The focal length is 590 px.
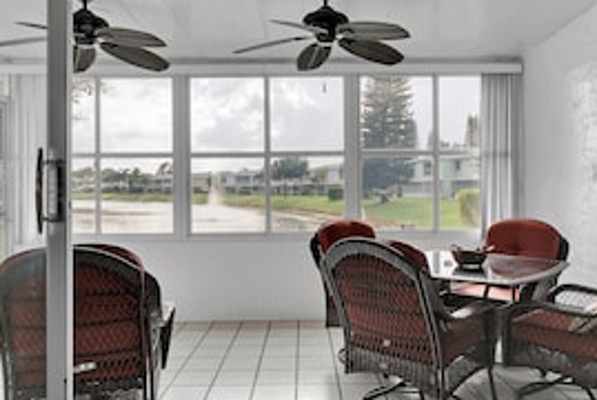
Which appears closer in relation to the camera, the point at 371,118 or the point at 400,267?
the point at 400,267

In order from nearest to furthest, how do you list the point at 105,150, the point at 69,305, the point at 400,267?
the point at 69,305, the point at 400,267, the point at 105,150

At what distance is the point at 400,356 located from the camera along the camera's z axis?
288 cm

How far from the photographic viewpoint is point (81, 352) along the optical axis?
2.53 meters

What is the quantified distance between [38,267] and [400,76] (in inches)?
173

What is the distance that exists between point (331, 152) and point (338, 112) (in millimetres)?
393

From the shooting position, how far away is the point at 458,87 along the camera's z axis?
5699 mm

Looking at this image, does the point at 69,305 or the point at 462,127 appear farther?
the point at 462,127

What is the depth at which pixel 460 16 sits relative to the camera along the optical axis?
4.39 metres

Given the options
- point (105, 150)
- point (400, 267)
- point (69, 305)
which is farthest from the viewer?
point (105, 150)

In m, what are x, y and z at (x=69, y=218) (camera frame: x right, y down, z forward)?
(-0.74, 0.06, 1.94)

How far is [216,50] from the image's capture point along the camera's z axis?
5299 mm

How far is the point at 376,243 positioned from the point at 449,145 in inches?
128

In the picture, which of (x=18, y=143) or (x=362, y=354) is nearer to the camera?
(x=18, y=143)

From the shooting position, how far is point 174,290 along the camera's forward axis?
563 cm

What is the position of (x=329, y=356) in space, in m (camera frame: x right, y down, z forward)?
(0.24, 1.14, 4.36)

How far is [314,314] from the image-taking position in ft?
18.2

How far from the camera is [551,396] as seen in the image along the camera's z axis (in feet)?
11.1

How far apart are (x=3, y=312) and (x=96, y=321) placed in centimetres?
49

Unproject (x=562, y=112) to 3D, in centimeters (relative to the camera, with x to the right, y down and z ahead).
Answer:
(216, -72, 473)

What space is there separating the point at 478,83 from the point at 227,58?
242cm

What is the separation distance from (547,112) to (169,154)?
346 cm

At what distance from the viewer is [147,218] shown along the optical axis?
5745mm
